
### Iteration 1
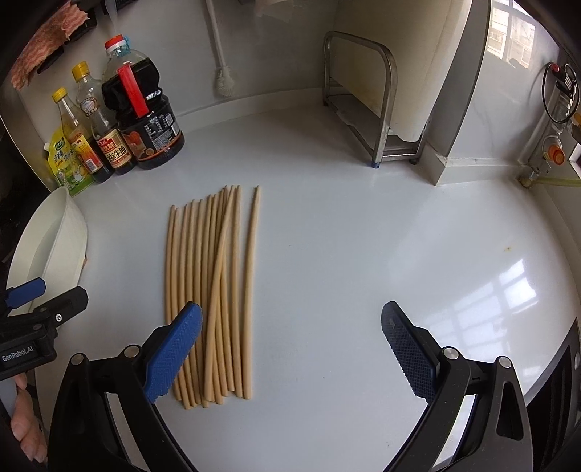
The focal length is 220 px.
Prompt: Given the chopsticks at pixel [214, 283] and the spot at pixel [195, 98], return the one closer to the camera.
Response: the chopsticks at pixel [214, 283]

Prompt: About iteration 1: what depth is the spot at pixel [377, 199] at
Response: approx. 25.6 cm


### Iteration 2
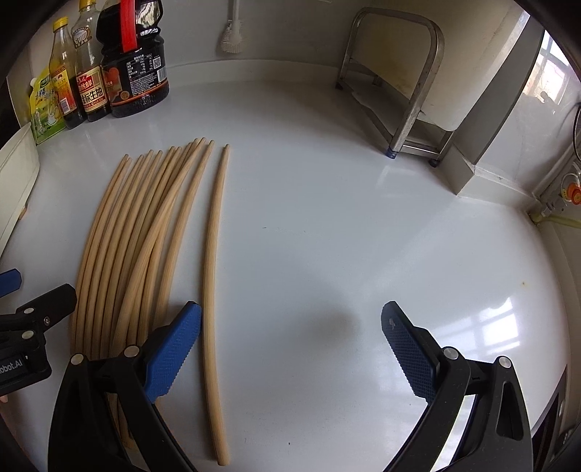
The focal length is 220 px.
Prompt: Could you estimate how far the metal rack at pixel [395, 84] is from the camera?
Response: approx. 18.1 cm

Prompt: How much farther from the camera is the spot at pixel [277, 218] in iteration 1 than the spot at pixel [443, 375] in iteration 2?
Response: 19.4 cm


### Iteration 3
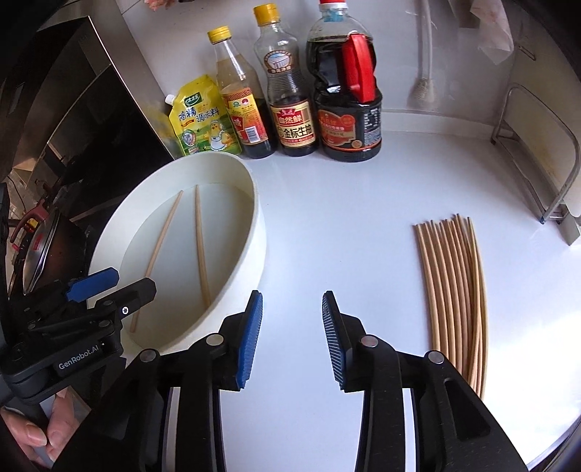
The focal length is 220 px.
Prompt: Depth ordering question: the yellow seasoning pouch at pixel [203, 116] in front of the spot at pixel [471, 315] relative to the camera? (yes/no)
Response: no


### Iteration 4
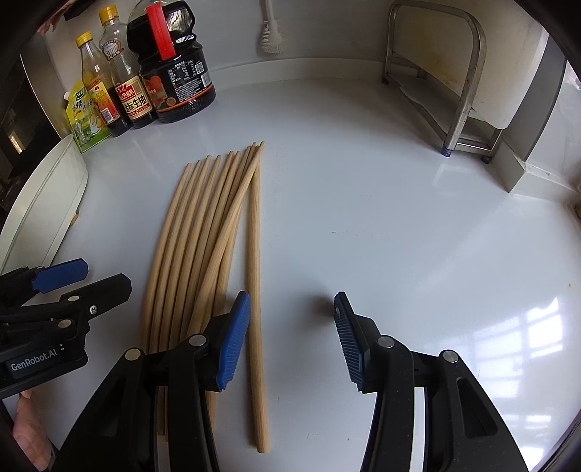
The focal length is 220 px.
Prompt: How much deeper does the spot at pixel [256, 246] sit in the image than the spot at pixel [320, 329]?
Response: approx. 2.8 cm

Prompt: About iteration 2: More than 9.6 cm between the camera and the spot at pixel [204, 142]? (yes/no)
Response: yes

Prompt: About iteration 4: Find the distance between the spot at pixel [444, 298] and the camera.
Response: approx. 12.0 cm


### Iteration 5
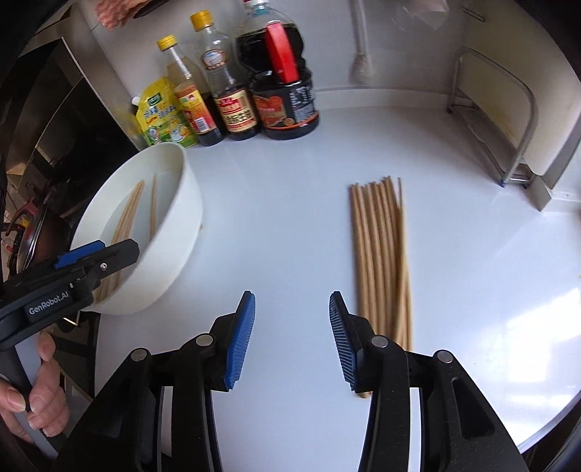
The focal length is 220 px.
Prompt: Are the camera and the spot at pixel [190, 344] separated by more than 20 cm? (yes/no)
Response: no


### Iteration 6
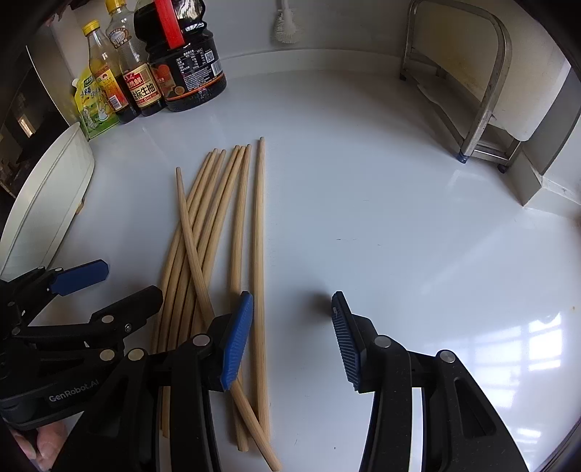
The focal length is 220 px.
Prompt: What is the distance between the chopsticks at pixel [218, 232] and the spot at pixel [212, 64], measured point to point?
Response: approx. 26.0 cm

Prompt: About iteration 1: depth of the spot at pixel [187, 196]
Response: approx. 28.0 cm

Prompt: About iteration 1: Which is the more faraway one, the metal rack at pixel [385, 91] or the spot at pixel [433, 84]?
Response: the metal rack at pixel [385, 91]

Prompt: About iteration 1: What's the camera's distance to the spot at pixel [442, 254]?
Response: approx. 21.2 cm

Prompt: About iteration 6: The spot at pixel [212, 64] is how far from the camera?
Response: approx. 21.8 cm

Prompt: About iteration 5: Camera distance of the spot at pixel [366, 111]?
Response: approx. 34.9 cm

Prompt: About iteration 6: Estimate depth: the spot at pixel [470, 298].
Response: approx. 11.5 cm

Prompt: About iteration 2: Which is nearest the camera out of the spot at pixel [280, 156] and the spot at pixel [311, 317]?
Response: the spot at pixel [311, 317]

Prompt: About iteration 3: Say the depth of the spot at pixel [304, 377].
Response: approx. 19.0 cm

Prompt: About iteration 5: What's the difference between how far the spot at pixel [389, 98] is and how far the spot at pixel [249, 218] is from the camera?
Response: approx. 5.2 cm

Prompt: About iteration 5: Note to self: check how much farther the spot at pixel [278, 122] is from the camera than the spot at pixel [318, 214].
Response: approx. 5.0 cm

